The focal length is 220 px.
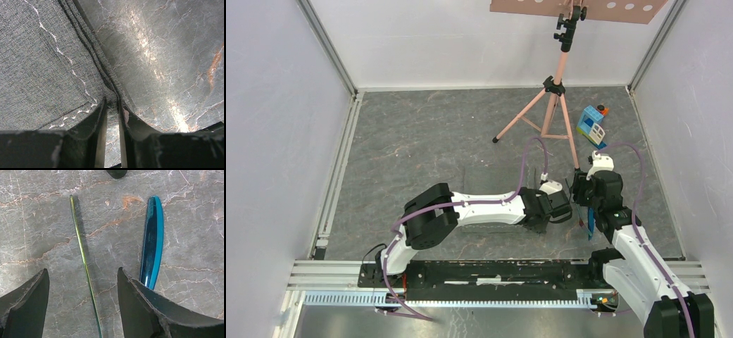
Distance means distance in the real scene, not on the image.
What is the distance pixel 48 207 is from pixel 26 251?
0.162 ft

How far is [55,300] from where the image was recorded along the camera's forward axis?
209mm

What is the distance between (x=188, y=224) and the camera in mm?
213

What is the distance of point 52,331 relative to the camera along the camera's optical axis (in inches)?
8.18

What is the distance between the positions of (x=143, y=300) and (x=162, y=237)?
122 millimetres

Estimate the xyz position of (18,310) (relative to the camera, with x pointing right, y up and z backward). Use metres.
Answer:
(-0.035, -0.021, -0.078)

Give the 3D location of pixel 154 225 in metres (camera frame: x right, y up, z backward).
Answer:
(0.038, 0.026, -0.206)

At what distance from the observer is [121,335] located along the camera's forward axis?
8.23 inches

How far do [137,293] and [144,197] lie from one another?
13.3 cm

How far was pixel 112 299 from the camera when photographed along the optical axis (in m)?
0.21

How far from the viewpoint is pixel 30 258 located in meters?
0.21

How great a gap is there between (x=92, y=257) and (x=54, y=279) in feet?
0.14

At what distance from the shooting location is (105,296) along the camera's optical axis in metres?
0.21

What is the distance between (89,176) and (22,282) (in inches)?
4.82

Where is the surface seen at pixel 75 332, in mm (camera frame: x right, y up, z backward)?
(-35, -75, -208)

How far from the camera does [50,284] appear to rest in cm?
20.9

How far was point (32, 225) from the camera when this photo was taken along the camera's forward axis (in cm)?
21.0

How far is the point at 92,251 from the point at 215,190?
127mm
